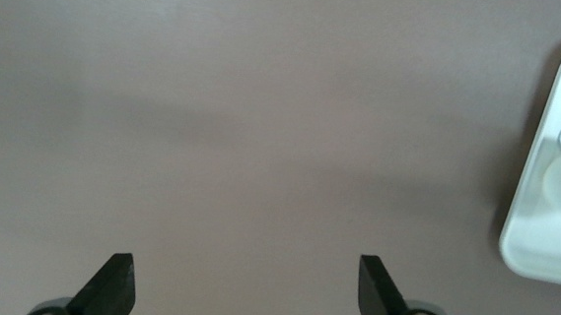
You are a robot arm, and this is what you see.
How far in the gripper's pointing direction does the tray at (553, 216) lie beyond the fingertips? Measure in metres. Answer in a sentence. Moving straight along its axis, the tool tip reaches the level of the tray at (553, 216) after 0.18 m.
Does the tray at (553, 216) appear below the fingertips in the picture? No.
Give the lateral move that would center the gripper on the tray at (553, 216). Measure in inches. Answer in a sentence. Seen from the wrist camera, the tray at (553, 216) is offset from the fingertips by 10 in to the right.
